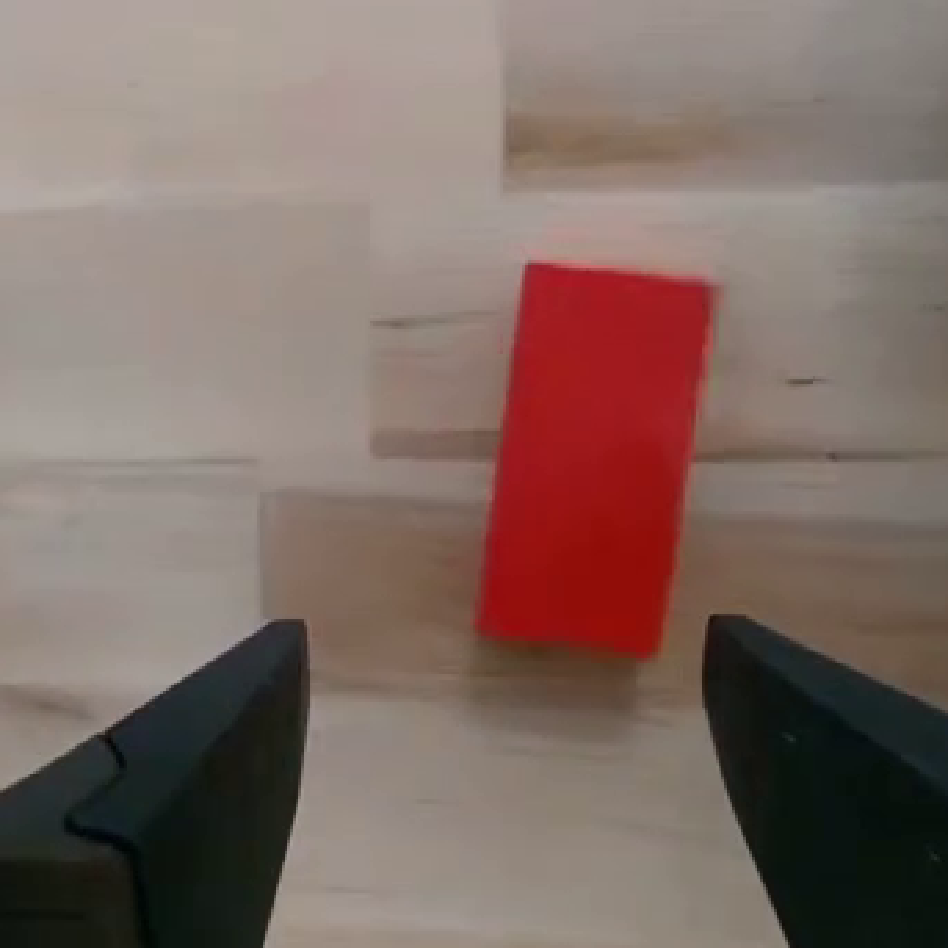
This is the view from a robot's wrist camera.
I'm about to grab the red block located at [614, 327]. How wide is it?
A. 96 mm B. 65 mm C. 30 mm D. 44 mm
C
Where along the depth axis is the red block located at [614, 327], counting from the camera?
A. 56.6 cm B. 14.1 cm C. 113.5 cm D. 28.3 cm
B
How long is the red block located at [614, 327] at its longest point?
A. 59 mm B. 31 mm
A
